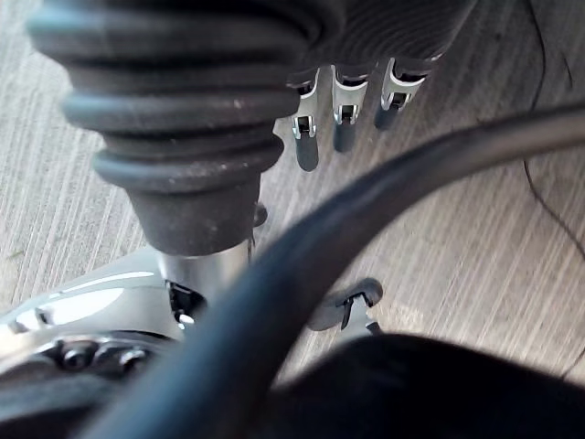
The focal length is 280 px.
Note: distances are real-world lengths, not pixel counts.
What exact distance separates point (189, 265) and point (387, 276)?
62.1 centimetres

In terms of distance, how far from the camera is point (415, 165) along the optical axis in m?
0.08

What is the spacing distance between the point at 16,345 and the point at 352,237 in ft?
0.46

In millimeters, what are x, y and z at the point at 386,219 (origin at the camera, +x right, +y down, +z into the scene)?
(27, -3, 74)

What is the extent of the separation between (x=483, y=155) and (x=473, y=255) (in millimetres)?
670

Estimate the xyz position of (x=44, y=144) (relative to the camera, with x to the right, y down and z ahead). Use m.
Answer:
(-0.575, -0.207, 0.655)

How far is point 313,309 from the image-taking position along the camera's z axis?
6.0cm

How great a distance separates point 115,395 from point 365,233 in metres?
0.06

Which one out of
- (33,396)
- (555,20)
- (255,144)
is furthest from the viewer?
(555,20)

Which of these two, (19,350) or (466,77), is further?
(466,77)

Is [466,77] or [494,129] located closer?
[494,129]

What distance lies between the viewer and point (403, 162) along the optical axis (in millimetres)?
83

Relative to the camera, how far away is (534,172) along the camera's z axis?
0.64 meters

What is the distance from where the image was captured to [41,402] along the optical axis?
1.77 inches

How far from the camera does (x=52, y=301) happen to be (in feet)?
0.41

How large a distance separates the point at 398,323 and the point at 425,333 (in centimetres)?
6.7

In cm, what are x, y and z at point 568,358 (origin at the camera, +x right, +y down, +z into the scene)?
(68.1, 30.6, 64.8)

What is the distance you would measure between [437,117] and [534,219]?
0.33 metres

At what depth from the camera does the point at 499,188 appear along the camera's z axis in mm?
640

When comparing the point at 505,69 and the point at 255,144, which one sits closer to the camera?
the point at 255,144

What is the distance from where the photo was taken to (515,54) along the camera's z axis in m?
0.62

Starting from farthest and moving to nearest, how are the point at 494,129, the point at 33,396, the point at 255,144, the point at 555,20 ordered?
1. the point at 555,20
2. the point at 494,129
3. the point at 255,144
4. the point at 33,396

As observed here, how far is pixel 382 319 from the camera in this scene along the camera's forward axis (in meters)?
0.64
